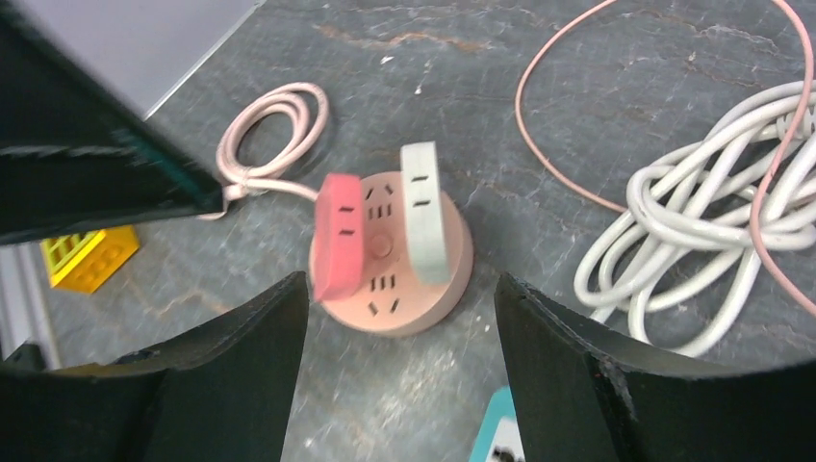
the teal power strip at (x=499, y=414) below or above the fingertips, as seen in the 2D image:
below
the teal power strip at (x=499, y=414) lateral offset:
4.6 cm right
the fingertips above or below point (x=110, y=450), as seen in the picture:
above
